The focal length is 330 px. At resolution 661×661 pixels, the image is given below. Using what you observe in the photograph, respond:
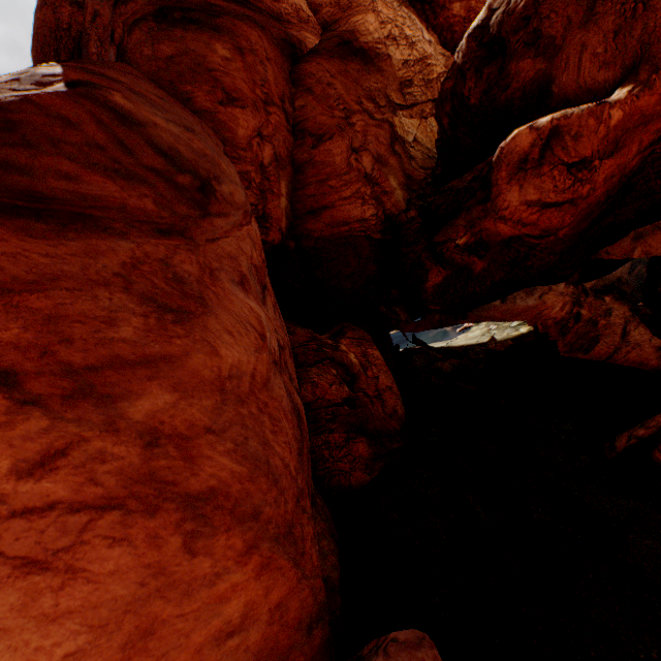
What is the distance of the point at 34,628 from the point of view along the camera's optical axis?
4.88 metres

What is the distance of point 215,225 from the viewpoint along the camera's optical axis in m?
9.93

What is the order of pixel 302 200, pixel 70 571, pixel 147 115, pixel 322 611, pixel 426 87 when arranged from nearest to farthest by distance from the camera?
pixel 70 571 → pixel 322 611 → pixel 147 115 → pixel 302 200 → pixel 426 87

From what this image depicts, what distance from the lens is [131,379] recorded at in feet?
20.8

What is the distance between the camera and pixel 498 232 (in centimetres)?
1188

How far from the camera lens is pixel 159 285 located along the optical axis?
7.52 m

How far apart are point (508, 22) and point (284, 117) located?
9.42 metres

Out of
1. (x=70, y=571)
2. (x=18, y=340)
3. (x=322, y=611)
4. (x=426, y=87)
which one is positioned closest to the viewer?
(x=70, y=571)

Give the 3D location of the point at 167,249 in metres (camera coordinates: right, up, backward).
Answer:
(-4.05, 2.02, -8.22)

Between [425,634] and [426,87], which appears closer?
[425,634]

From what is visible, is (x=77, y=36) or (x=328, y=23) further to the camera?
(x=77, y=36)

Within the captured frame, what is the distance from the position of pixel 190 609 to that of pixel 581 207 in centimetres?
1497

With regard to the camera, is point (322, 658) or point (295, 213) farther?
point (295, 213)

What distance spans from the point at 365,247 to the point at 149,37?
1271cm

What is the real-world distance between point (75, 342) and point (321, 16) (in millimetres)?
20496

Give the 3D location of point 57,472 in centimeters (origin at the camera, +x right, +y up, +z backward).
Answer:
(-448, -233, -542)

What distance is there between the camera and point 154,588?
550cm

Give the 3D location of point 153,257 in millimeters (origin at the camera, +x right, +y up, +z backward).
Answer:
(-4206, 1729, -7848)

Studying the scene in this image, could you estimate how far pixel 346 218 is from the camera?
16812 millimetres

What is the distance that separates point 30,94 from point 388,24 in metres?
18.4

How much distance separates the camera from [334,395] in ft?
47.3

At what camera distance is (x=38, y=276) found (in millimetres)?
6129

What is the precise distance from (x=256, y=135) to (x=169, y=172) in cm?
719
